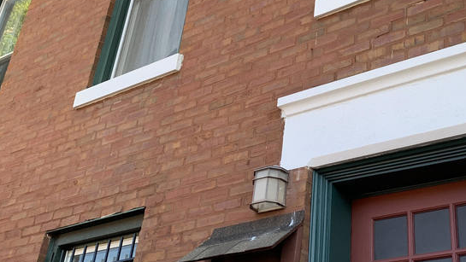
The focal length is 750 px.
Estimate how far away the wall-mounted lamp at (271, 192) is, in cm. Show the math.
Edges: (268, 166), (268, 212)
Actual span ≈ 26.8 cm
Span in pixels = 212 − 166 = 46 px
Distance from the camera = focal length × actual span / span in pixels = 750 × 26.8 / 46 = 437.0 cm
